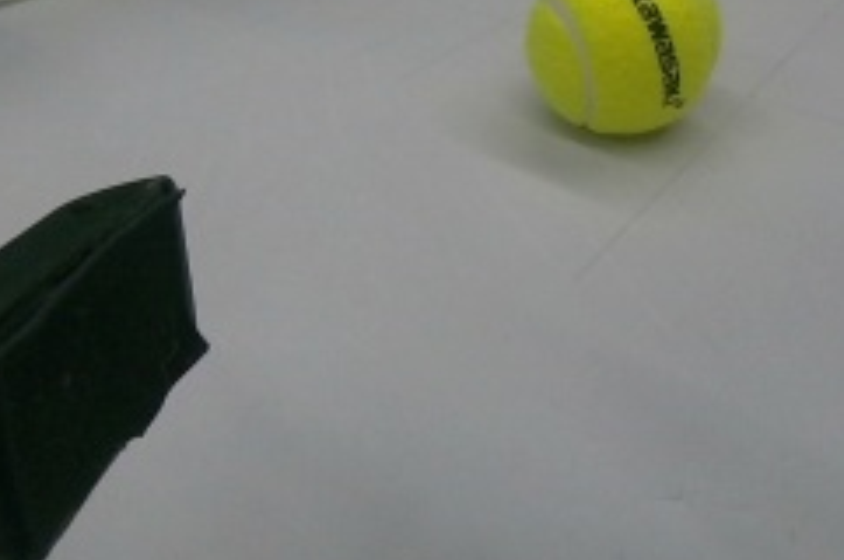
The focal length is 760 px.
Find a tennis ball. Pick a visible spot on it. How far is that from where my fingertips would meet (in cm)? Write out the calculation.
Where the fingertips would meet: pixel (559, 226), depth ≈ 11.2 cm
Tennis ball: pixel (628, 26), depth ≈ 23.7 cm
Forward = object depth - fingertip depth = 23.7 - 11.2 = 12.5 cm
Right of the fingertips ≈ 3.1 cm
Down from the fingertips ≈ -5.5 cm
Distance = √(forward² + right² + down²) = √(12.5² + 3.1² + (-5.5)²) = 14.0 cm
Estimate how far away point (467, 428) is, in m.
0.174
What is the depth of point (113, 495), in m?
0.158
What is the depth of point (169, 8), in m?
0.367
